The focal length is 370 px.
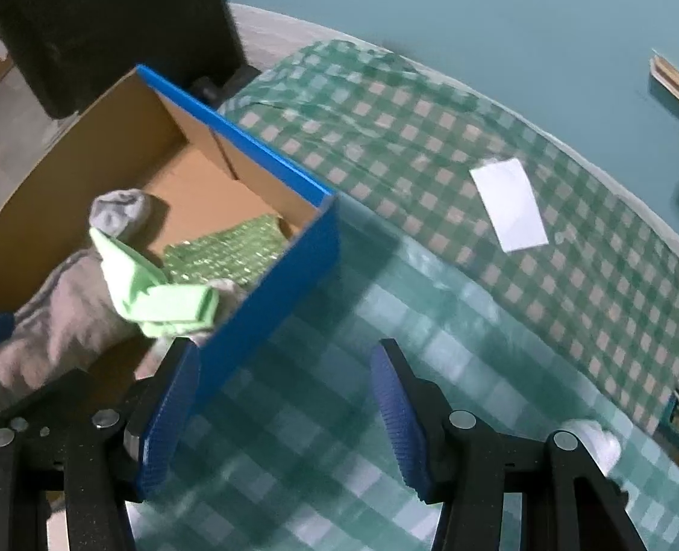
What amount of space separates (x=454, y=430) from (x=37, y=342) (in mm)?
268

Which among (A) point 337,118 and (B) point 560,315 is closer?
(B) point 560,315

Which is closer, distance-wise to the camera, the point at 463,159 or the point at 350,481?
the point at 350,481

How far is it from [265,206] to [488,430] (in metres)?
0.283

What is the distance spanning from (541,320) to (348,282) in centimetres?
48.4

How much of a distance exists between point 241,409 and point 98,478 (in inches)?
9.26

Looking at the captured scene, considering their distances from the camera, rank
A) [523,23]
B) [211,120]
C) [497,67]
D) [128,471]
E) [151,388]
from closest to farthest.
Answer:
1. [128,471]
2. [151,388]
3. [211,120]
4. [523,23]
5. [497,67]

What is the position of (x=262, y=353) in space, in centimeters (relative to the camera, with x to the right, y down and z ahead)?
(-6.1, 6.3, 29.0)

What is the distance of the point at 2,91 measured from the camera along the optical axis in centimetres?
139.1

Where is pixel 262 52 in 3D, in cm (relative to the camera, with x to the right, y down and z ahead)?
(-21.5, -67.6, 96.2)

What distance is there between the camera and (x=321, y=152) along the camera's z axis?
724mm

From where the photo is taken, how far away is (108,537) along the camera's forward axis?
42mm

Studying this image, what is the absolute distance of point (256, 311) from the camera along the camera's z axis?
0.217 metres

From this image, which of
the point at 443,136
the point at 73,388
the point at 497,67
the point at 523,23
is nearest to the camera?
the point at 73,388

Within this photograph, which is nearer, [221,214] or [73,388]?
[73,388]

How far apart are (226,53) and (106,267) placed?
96.2cm

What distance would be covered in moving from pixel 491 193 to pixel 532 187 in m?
0.095

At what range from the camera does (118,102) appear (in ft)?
0.836

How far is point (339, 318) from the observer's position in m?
0.297

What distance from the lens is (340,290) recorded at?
0.994 feet

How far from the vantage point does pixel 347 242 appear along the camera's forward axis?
1.030ft

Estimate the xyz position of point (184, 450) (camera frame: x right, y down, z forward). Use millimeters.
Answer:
(-123, 148, 266)

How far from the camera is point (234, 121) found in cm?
74.2
